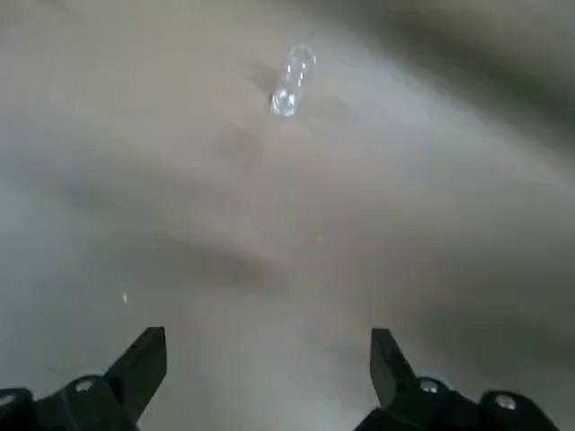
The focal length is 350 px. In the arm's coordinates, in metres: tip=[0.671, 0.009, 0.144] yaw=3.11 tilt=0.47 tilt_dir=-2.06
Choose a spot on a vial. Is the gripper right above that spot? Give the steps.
Vial: at (295, 82)
Going straight down, the gripper lands at: (244, 330)
Offset right in the picture ≈ 0.043 m
Offset up in the picture ≈ 0.250 m
Picture right, in the arm's axes = (cos(yaw), sin(yaw)) = (cos(3.11), sin(3.11)) = (-1.000, 0.032)
Picture up, in the arm's axes = (-sin(yaw), cos(yaw)) = (-0.032, -1.000)
Move = offset right × picture right + offset up × picture up = 0.043 × (-1.000, 0.032) + 0.250 × (-0.032, -1.000) = (-0.051, -0.249) m
Target = tip + move = (0.671, 0.009) + (-0.051, -0.249) = (0.620, -0.240) m
Distance to move = √((-0.051)² + (-0.249)²) = 0.254 m
Lined up (within 0.02 m)? 0.254 ≥ 0.02, so no
